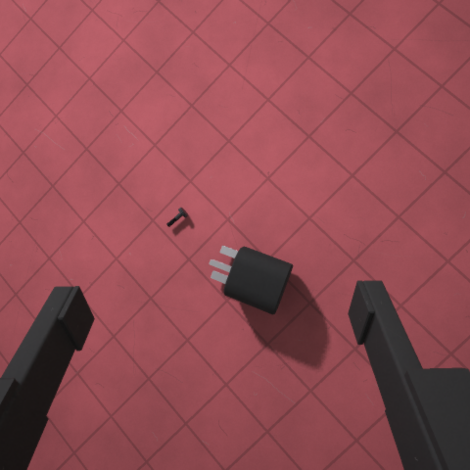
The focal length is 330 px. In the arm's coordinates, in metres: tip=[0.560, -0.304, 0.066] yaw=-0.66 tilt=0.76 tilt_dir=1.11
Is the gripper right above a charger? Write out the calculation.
Charger: at (254, 278)
Spot straight below the gripper: (257, 281)
Gap right in the picture ≈ -0.002 m
Gap up in the picture ≈ 0.002 m
Picture right, in the arm's axes = (cos(yaw), sin(yaw)) = (cos(-0.66), sin(-0.66)) = (0.790, -0.613)
Picture up, in the arm's axes = (-sin(yaw), cos(yaw)) = (0.613, 0.790)
Move = gap right × picture right + gap up × picture up = -0.002 × (0.790, -0.613) + 0.002 × (0.613, 0.790) = (0.000, 0.003) m
Target = tip + move = (0.560, -0.304) + (0.000, 0.003) = (0.560, -0.301) m
Distance to move = √(0.000² + 0.003²) = 0.003 m
Lined up (within 0.02 m)? 0.003 < 0.02, so yes
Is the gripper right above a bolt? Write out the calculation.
Bolt: at (178, 216)
Spot straight below the gripper: (257, 281)
Gap right in the picture ≈ -0.071 m
Gap up in the picture ≈ 0.054 m
Picture right, in the arm's axes = (cos(yaw), sin(yaw)) = (cos(-0.66), sin(-0.66)) = (0.790, -0.613)
Picture up, in the arm's axes = (-sin(yaw), cos(yaw)) = (0.613, 0.790)
Move = gap right × picture right + gap up × picture up = -0.071 × (0.790, -0.613) + 0.054 × (0.613, 0.790) = (-0.023, 0.086) m
Target = tip + move = (0.560, -0.304) + (-0.023, 0.086) = (0.537, -0.218) m
Distance to move = √((-0.023)² + 0.086²) = 0.089 m
Lined up (within 0.02 m)? 0.089 ≥ 0.02, so no
